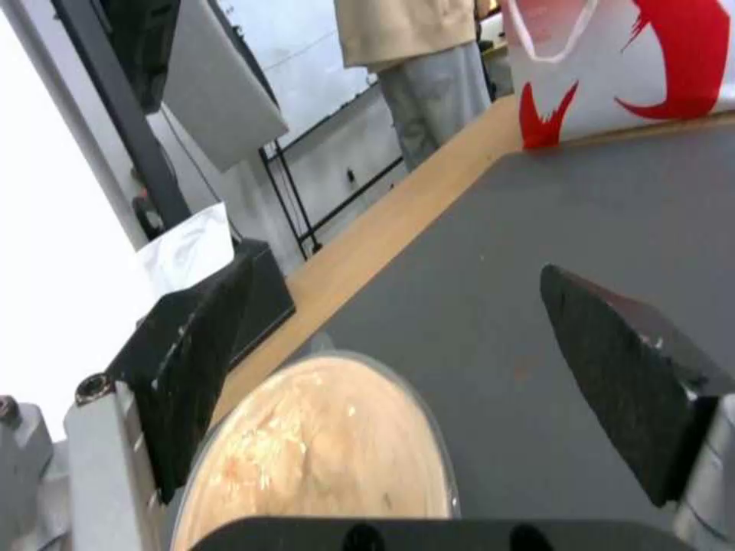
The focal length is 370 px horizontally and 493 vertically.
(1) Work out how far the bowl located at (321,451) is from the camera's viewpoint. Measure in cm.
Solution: 28.1 cm
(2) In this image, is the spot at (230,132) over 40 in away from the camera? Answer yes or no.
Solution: yes
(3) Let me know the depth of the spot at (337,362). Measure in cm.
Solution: 28.6 cm
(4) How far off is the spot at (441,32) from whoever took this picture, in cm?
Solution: 104.9 cm
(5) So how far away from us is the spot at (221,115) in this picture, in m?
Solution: 1.695 m
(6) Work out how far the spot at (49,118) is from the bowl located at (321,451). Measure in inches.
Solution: 22.4 in
